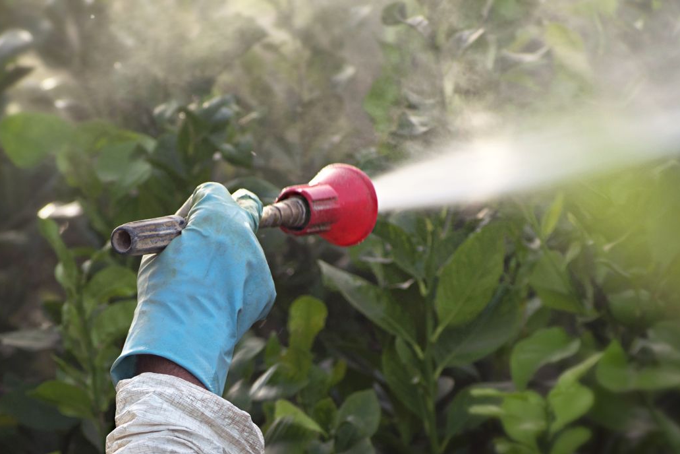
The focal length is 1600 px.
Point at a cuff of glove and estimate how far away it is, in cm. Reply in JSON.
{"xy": [175, 356], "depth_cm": 130.2}
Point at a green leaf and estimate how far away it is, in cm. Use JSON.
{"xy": [470, 278], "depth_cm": 154.4}
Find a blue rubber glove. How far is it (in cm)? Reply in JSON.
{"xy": [201, 288], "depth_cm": 133.7}
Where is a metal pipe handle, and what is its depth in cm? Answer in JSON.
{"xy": [176, 224], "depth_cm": 133.9}
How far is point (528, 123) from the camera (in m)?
1.74
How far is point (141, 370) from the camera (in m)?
1.32
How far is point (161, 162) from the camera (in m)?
1.71
